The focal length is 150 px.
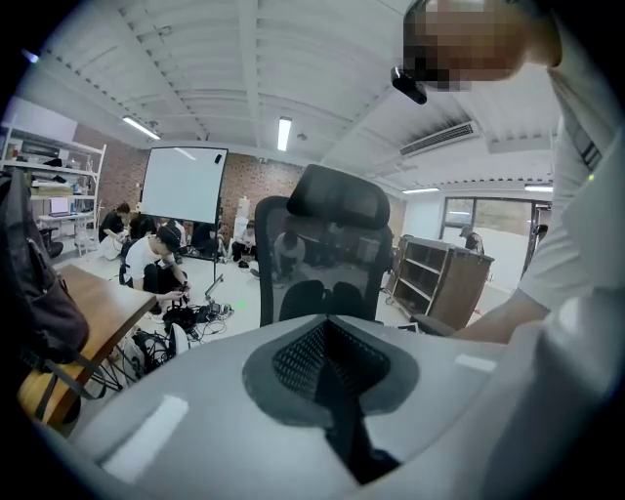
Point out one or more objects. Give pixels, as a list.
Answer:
- screen (184,187)
- brick wall (239,181)

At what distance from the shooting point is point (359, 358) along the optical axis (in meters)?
0.075

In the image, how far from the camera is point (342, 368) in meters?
0.087

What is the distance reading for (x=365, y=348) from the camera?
0.235ft

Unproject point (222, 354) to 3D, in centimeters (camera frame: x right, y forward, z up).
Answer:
(-4.7, 5.7, -5.5)

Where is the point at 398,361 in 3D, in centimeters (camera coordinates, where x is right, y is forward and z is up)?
(3.9, 5.3, -5.4)

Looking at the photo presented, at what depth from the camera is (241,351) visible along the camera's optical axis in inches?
2.43

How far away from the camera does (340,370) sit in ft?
0.290

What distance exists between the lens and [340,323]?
0.095 m

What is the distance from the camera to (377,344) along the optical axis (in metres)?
0.068

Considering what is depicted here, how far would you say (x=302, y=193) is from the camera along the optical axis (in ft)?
1.457
